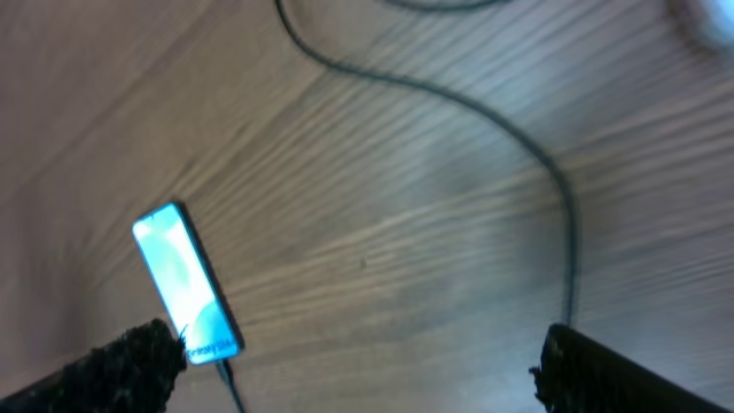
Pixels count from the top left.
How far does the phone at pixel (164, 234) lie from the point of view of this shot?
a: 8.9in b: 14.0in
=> b
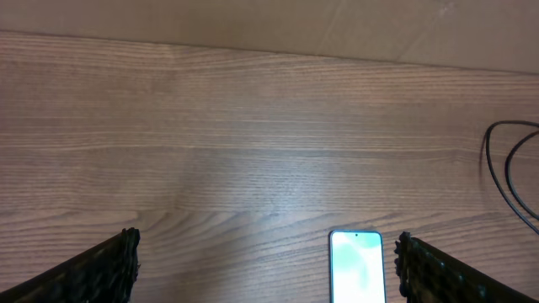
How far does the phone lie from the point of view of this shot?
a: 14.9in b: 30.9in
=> a
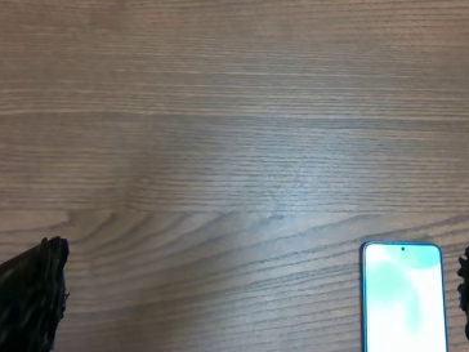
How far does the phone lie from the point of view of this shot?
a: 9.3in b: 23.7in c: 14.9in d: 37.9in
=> c
